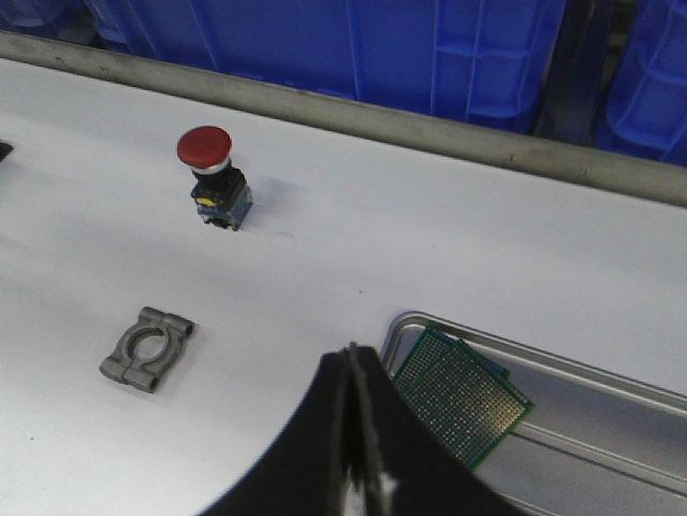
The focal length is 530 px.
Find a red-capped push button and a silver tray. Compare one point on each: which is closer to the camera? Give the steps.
Red-capped push button: at (204, 147), depth ≈ 36.8 cm
Silver tray: at (599, 446), depth ≈ 30.7 cm
Depths: 30.7 < 36.8
Closer: silver tray
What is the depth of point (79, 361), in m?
0.360
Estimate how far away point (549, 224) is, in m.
0.407
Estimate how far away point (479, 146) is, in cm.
43.7
